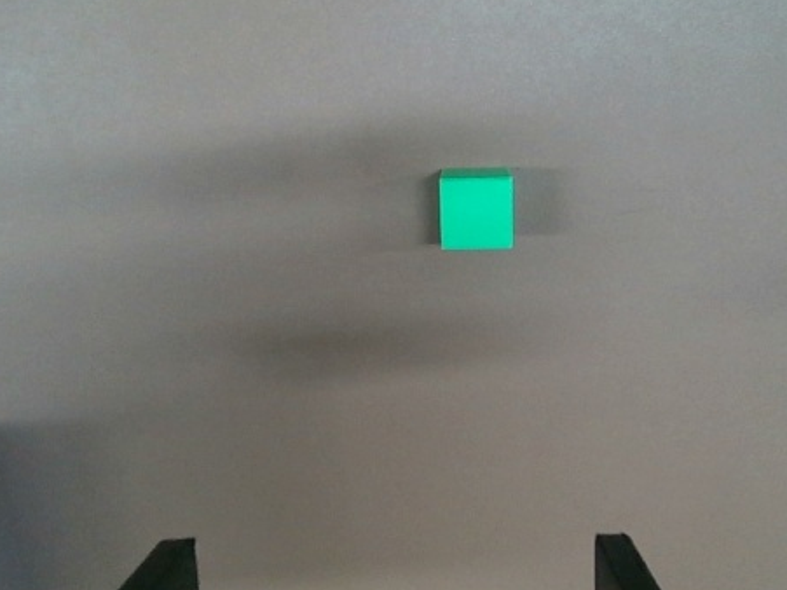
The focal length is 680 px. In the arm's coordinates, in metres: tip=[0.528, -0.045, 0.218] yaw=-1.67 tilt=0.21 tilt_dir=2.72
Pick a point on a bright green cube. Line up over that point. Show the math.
Bright green cube: pixel (475, 194)
Where the gripper would land: (445, 283)
Error right in the picture ≈ 0.017 m
Error up in the picture ≈ 0.054 m
Picture right, in the arm's axes = (cos(yaw), sin(yaw)) = (cos(-1.67), sin(-1.67)) = (-0.099, -0.995)
Picture up, in the arm's axes = (-sin(yaw), cos(yaw)) = (0.995, -0.099)
Move = error right × picture right + error up × picture up = 0.017 × (-0.099, -0.995) + 0.054 × (0.995, -0.099) = (0.052, -0.022) m
Goal = tip + move = (0.528, -0.045) + (0.052, -0.022) = (0.580, -0.067) m
Length of the move = √(0.052² + (-0.022)²) = 0.056 m
Lined up to begin with (within 0.02 m)? 0.056 ≥ 0.02, so no
